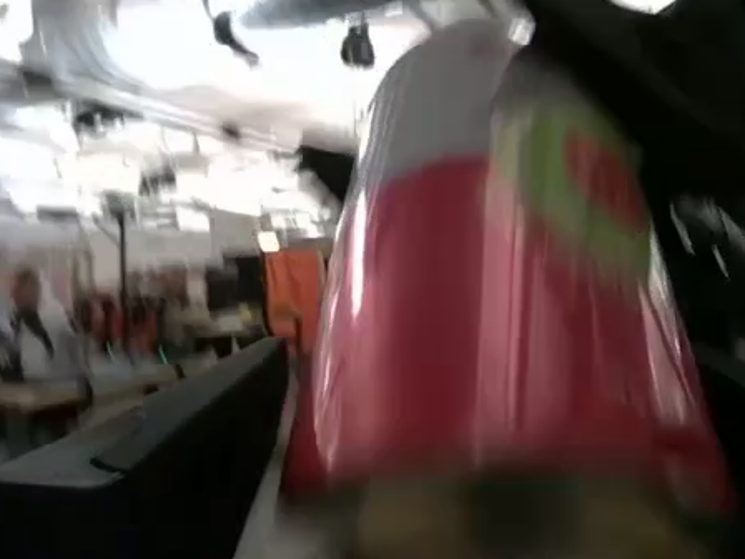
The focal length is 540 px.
Question: What is the vertical displacement of the can located at <514, 298> from the gripper axis in the gripper's frame? Use a full sentence.
Answer: In the gripper's frame, the can located at <514, 298> sits relative to its pointing line, up or down, at 0.025 m up.

